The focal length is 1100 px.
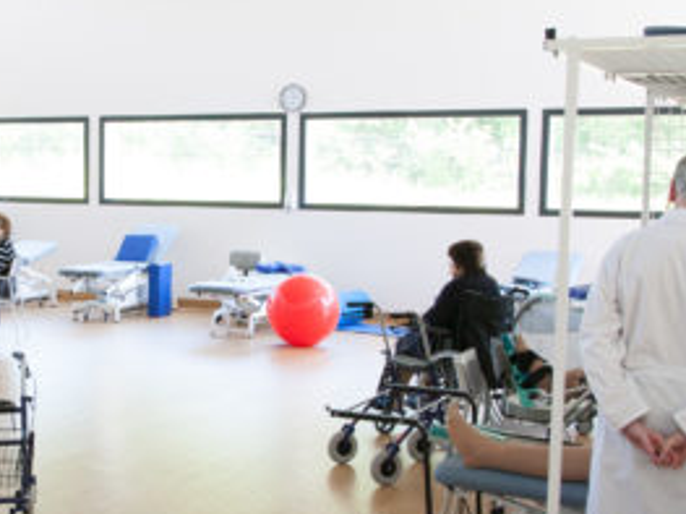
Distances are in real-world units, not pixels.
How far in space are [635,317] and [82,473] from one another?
3.12m

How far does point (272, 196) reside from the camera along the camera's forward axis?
38.8ft

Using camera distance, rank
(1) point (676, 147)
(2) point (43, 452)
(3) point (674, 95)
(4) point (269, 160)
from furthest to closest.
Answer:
(4) point (269, 160)
(1) point (676, 147)
(2) point (43, 452)
(3) point (674, 95)

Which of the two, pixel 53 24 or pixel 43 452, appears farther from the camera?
pixel 53 24

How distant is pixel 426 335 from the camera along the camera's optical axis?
558 cm

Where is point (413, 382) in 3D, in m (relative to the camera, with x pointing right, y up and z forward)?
(0.40, -0.74, 6.63)

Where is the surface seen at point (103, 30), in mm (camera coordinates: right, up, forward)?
(-2723, 2578, 12325)

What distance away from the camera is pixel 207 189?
477 inches

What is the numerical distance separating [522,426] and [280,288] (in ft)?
16.3

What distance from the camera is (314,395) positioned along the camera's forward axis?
7.48 m

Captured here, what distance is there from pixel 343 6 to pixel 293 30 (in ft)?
1.91

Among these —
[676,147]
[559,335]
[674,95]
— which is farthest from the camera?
[676,147]

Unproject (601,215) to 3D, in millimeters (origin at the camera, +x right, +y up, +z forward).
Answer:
(2258, 365, 10376)

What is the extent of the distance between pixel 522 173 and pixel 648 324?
25.0 ft

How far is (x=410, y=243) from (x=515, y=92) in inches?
68.5

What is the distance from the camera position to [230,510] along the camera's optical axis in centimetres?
485

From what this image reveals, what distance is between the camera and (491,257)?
1077cm

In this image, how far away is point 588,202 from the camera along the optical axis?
10524 mm

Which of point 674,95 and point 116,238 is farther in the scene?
point 116,238

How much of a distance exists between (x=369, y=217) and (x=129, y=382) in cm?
420

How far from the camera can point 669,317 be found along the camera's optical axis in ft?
10.2

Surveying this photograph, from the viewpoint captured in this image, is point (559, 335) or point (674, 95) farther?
point (674, 95)

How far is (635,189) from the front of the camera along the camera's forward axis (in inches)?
403
